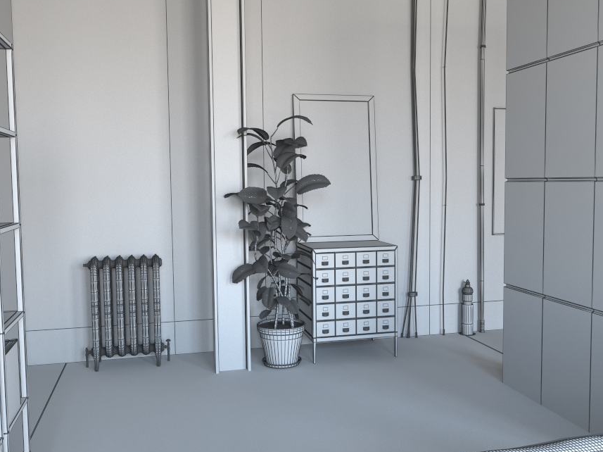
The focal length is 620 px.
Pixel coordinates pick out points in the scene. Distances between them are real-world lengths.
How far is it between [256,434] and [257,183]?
2.62 metres

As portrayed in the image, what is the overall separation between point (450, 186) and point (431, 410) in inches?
108

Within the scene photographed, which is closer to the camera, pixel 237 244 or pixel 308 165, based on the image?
pixel 237 244

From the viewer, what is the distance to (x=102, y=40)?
5.56 metres

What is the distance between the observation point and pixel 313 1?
5971mm

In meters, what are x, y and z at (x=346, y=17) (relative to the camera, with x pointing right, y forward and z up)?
(0.44, 6.05, 2.03)

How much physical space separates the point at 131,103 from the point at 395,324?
3113 mm

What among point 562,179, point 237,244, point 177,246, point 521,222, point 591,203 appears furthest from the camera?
point 177,246

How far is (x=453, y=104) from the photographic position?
637 centimetres

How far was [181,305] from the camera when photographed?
5.88 m

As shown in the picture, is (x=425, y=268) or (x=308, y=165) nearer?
(x=308, y=165)

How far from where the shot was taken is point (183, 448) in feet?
12.5

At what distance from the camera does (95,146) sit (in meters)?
5.60

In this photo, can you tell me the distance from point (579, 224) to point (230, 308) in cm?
284

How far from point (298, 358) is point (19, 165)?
9.74ft

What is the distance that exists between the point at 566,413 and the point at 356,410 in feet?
4.63

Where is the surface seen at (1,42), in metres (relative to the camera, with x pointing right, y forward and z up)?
(-1.33, 2.80, 0.82)

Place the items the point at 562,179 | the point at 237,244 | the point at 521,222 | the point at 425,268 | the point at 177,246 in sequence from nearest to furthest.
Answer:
the point at 562,179 → the point at 521,222 → the point at 237,244 → the point at 177,246 → the point at 425,268

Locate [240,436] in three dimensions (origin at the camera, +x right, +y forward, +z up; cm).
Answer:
(-39, 397, -134)

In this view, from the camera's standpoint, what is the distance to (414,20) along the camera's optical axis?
6161 millimetres

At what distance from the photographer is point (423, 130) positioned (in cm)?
632

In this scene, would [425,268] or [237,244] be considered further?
[425,268]

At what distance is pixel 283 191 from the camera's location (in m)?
4.70
